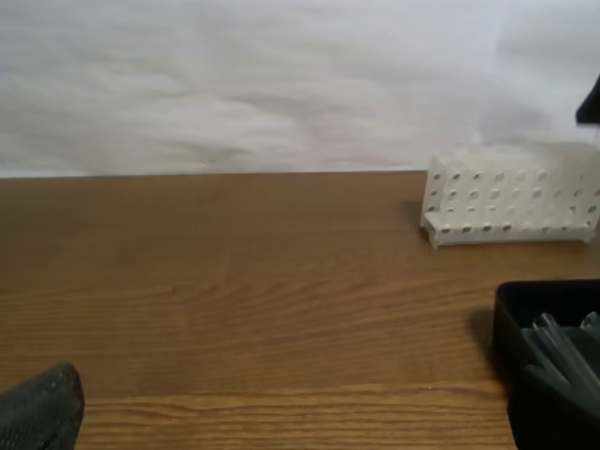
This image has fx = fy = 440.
depth at point [207, 312]: 37.6 centimetres
nearer item, point [266, 347] vs the white wall at pixel [207, 67]: Point [266, 347]
camera-to-point [472, 439] distance: 27.4 centimetres
